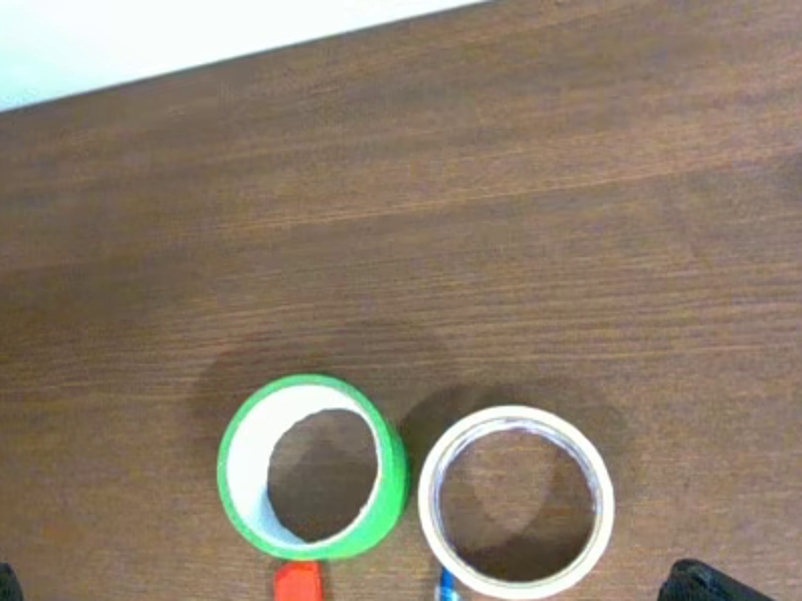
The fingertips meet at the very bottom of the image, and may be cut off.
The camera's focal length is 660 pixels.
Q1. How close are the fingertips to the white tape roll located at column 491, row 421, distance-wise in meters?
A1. 0.25 m

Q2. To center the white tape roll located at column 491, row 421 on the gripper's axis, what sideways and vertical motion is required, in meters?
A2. 0.07 m right / 0.10 m down

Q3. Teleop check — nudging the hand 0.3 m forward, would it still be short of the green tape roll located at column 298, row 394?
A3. nope

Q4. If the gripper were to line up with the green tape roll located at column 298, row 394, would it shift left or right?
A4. left

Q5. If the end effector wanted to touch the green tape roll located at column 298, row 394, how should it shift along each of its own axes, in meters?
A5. 0.02 m left / 0.09 m down / 0.23 m forward

